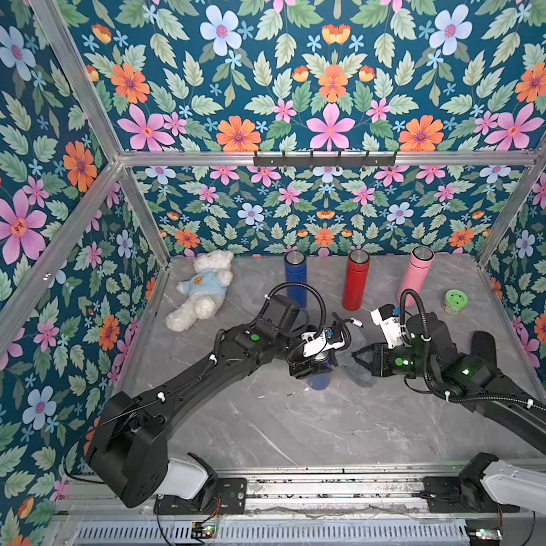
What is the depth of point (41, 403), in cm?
71.6
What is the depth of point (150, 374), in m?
0.956
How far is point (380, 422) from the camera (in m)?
0.860
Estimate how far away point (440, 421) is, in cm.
86.3
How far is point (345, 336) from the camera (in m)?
0.694
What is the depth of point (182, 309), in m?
1.013
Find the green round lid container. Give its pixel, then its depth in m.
(455, 300), 1.044 m
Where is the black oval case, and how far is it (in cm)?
(483, 344), 98.8 cm
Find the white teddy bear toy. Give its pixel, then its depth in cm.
(202, 292), 103.3 cm
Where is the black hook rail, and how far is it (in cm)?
(312, 161), 93.5 cm
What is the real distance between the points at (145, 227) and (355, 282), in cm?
72.6
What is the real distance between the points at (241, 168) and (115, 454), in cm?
80.0
